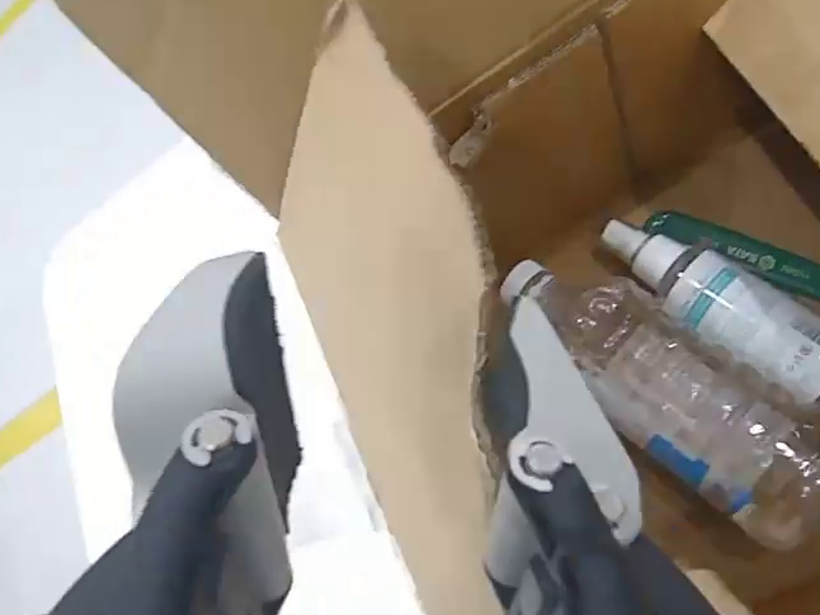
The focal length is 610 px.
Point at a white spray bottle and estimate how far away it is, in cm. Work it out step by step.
Location: (739, 312)
Edges: (704, 343), (752, 273)
Apparent size = sqrt((752 - 704)^2 + (343 - 273)^2) = 85 px
True size ≈ 3.9 cm
Distance = focal length * true size / apparent size = 610 * 3.9 / 85 = 28.0 cm
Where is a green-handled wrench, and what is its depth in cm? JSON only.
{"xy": [793, 271], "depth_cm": 29.7}
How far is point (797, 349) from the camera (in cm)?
25.3
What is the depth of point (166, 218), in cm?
54.0
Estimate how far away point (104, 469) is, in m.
0.50
